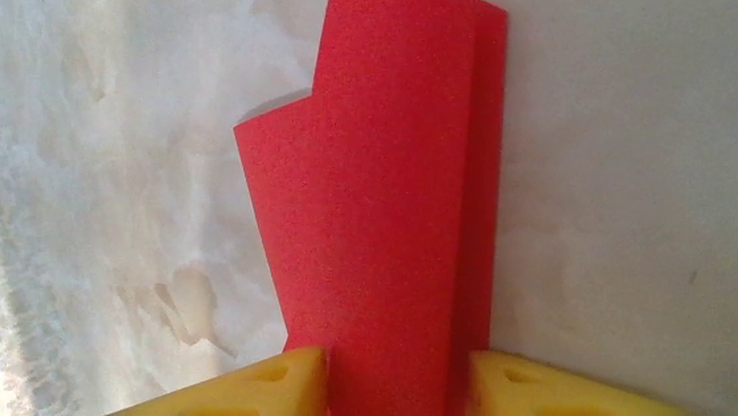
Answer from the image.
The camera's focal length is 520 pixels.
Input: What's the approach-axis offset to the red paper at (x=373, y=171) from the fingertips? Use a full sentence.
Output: The forward distance from the fingertips along the gripper's axis to the red paper at (x=373, y=171) is 0.5 in.
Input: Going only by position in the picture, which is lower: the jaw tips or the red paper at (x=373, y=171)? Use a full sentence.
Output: The jaw tips are lower in the picture.
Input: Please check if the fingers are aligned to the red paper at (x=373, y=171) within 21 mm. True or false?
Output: false
